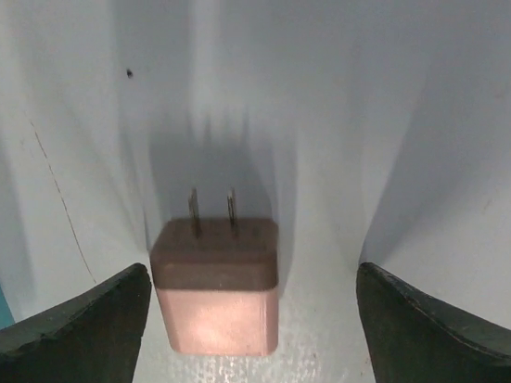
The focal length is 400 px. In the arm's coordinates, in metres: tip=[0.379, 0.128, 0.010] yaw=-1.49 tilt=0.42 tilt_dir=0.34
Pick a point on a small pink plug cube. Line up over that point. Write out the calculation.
Small pink plug cube: pixel (216, 284)
Where the gripper would land: (250, 271)
Offset right in the picture ~ -0.008 m
Offset up in the picture ~ 0.009 m, after correcting for the viewing angle (in raw pixels, the point is below the landing spot)
Picture right, in the arm's axes = (cos(yaw), sin(yaw)) = (cos(-1.49), sin(-1.49)) = (0.081, -0.997)
Picture up, in the arm's axes = (-sin(yaw), cos(yaw)) = (0.997, 0.081)
Move = offset right * picture right + offset up * picture up = -0.008 * (0.081, -0.997) + 0.009 * (0.997, 0.081) = (0.008, 0.009) m
Goal = tip + move = (0.379, 0.128) + (0.008, 0.009) = (0.387, 0.137) m
Length of the move = sqrt(0.008**2 + 0.009**2) = 0.012 m
Lined up to begin with (within 0.02 m)? 0.012 < 0.02, so yes
